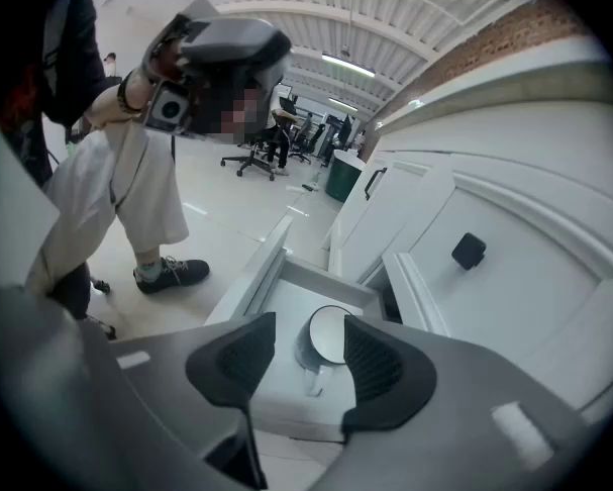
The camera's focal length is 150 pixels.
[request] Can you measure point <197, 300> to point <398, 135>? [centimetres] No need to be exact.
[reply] 95cm
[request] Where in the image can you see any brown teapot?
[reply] not in this picture
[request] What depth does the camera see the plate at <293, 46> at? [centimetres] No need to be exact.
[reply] plate not found
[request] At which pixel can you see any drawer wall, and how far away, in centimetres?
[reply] <251, 279>, 15cm
